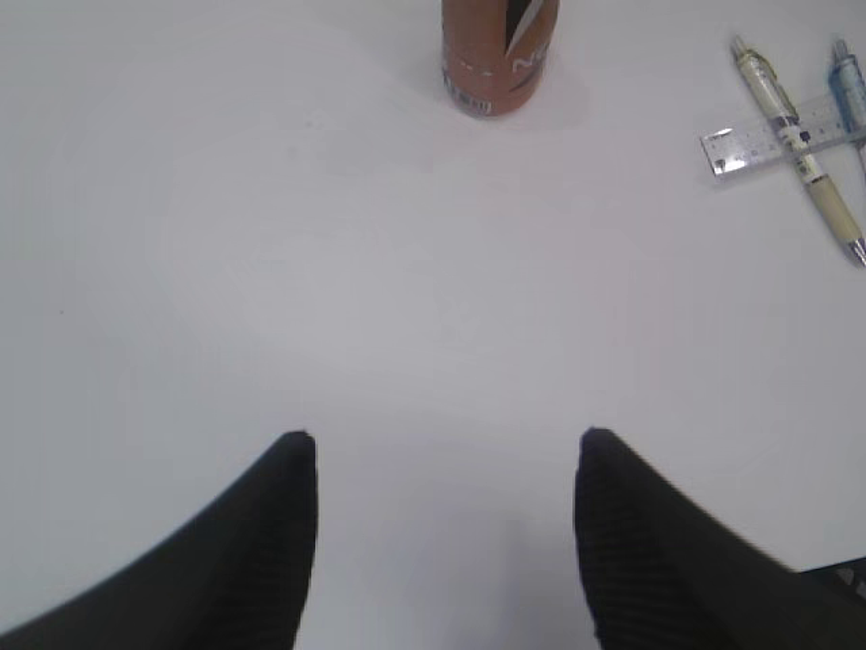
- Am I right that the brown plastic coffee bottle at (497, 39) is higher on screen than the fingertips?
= yes
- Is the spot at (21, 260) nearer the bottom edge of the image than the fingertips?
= no
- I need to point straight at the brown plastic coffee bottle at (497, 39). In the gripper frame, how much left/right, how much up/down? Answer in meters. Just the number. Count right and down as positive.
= (0.025, -0.075)
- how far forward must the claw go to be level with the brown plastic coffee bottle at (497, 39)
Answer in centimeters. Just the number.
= 22.9
